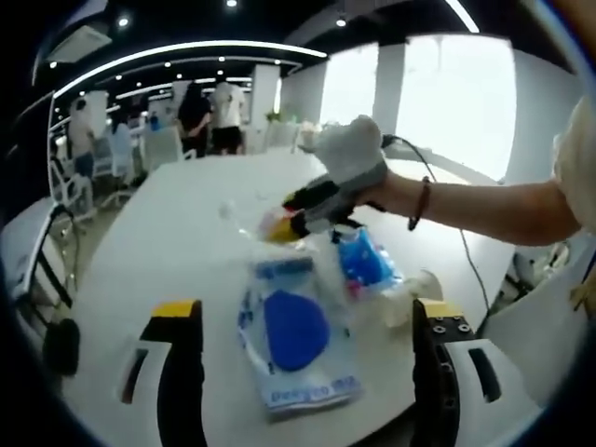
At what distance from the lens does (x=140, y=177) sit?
7.283ft

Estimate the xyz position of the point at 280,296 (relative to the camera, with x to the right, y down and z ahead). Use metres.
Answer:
(-0.033, 0.104, 0.247)

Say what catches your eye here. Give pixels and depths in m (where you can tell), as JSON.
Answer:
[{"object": "blue bag", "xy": [363, 261], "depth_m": 0.312}, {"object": "white cup", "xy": [414, 293], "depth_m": 0.210}, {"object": "cable", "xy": [466, 246]}, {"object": "blue disc", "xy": [293, 335], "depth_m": 0.200}]

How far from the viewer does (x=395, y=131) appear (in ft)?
8.056

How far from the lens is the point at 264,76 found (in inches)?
166.38

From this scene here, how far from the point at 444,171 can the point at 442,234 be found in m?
1.426

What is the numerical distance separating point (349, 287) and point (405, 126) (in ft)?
9.035

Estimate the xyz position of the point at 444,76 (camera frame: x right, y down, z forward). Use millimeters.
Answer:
(1711, -1746, 1490)

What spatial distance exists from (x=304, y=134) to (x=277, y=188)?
2712 millimetres

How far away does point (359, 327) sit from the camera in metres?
0.226

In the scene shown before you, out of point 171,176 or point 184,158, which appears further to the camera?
point 184,158

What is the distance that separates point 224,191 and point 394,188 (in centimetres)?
49.8

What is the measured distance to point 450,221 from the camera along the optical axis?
210 mm

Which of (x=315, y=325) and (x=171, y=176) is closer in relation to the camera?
(x=315, y=325)

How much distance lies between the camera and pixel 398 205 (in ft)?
0.741

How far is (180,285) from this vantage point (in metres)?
0.244

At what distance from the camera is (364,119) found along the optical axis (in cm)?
16.7

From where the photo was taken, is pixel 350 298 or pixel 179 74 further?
pixel 179 74
